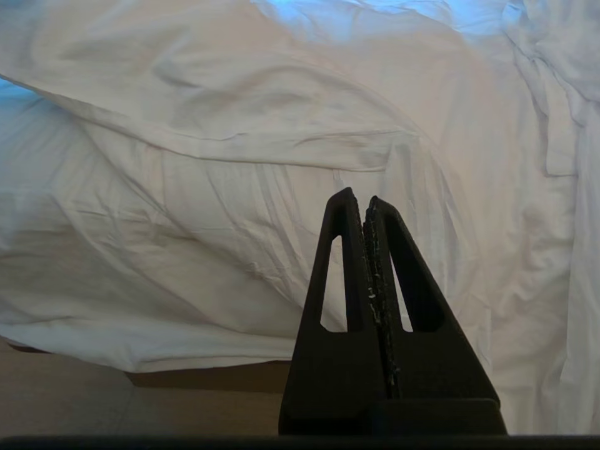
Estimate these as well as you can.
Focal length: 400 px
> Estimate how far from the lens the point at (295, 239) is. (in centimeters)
39.1 centimeters
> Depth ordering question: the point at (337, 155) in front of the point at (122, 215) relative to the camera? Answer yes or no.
yes
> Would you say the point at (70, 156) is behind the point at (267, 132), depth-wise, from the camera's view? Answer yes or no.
yes
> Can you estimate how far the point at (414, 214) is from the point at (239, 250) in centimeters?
17.7 centimeters
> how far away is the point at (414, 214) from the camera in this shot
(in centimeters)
36.5 centimeters
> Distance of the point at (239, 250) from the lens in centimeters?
41.4 centimeters
